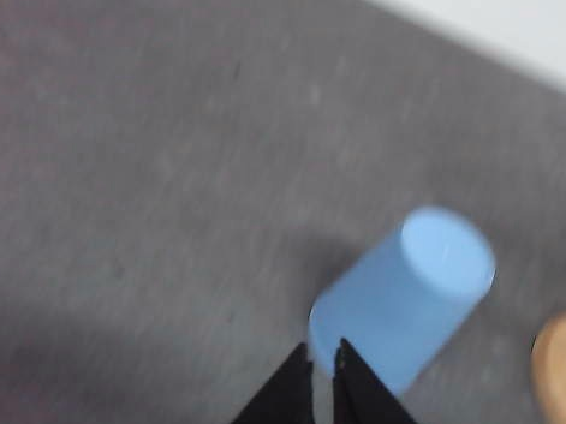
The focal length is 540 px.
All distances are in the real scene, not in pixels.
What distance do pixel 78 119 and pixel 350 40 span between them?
0.329 m

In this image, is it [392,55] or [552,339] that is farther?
[392,55]

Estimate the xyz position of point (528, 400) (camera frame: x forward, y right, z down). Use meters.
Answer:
(0.383, 0.178, 0.137)

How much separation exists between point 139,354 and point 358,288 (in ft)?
0.432

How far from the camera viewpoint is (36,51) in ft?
1.476

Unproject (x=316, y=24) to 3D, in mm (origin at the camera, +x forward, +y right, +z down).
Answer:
(619, 38, -210)

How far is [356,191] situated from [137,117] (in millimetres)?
186

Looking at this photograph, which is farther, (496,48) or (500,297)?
(496,48)

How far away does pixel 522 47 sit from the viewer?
71.8 centimetres

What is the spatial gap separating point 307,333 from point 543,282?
24.1 cm

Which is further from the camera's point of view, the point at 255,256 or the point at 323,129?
the point at 323,129

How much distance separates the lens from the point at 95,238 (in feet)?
1.181

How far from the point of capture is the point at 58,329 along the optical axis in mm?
315

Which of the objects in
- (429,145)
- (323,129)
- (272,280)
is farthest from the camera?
(429,145)

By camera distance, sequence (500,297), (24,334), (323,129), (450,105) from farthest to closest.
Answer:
1. (450,105)
2. (323,129)
3. (500,297)
4. (24,334)

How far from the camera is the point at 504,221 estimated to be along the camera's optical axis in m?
0.505

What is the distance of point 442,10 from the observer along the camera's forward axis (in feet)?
2.323

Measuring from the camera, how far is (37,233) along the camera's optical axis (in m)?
0.349

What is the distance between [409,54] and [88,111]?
0.387 metres

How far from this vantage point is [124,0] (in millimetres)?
529

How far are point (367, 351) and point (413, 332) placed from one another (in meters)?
0.036

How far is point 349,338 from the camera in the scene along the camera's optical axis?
0.324 meters

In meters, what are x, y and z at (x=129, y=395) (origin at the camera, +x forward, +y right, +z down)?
(0.302, -0.083, 0.100)
